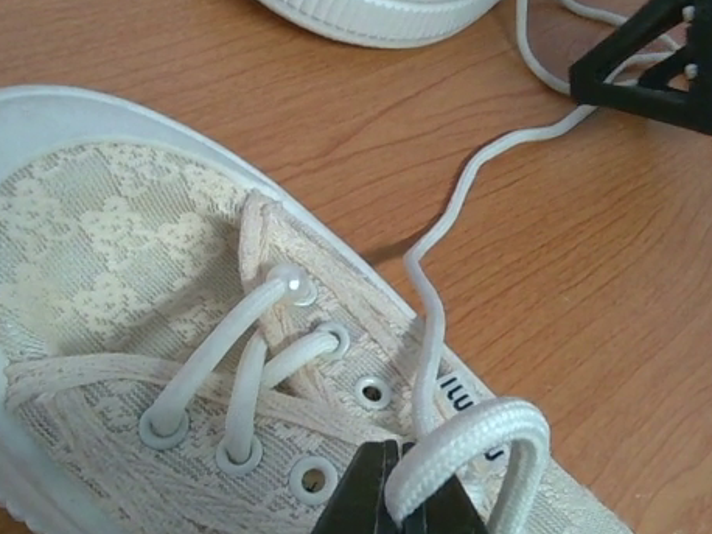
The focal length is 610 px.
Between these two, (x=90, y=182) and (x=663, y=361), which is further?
(x=663, y=361)

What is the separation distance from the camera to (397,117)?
0.250 m

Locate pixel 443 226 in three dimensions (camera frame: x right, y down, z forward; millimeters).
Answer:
(33, -15, 229)

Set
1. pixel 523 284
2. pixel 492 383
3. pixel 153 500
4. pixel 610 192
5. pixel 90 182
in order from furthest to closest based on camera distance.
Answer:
pixel 610 192
pixel 523 284
pixel 492 383
pixel 90 182
pixel 153 500

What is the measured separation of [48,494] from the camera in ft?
0.380

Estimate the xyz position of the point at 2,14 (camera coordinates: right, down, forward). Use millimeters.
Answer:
(-117, -84, 208)

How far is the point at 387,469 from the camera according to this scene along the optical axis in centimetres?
8.4

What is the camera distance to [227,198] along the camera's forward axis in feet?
0.498

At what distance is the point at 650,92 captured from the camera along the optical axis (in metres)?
0.239

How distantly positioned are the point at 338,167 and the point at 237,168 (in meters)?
0.076

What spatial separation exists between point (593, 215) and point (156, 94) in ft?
0.611

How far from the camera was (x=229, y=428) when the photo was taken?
0.392ft

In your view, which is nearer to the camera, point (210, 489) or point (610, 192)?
point (210, 489)

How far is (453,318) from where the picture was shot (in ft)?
0.703

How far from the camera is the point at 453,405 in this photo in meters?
0.140

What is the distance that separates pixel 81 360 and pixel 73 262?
0.027 m

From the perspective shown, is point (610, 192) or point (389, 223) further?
point (610, 192)

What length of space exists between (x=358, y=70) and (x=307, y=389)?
0.538 ft

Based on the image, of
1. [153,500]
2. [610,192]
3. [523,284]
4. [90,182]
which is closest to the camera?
[153,500]

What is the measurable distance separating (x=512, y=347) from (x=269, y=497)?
126 mm

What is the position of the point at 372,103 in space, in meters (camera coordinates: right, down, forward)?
(0.007, -0.067, 0.248)

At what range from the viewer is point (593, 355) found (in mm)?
229

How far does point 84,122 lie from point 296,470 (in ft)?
0.299
